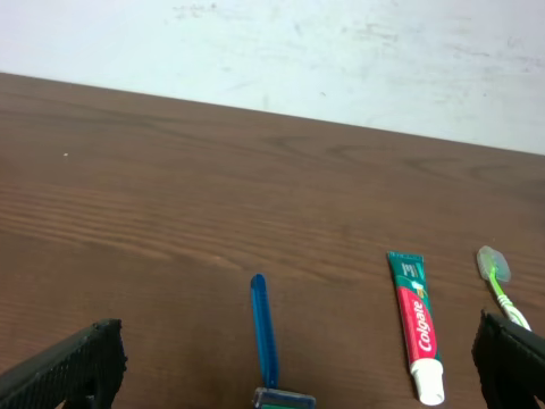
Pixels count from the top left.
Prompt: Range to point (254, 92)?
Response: about 579 millimetres

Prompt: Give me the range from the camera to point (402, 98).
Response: about 558 millimetres

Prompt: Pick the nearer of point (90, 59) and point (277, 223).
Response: point (277, 223)

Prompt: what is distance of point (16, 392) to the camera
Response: about 65 millimetres

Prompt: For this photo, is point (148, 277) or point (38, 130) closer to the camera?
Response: point (148, 277)

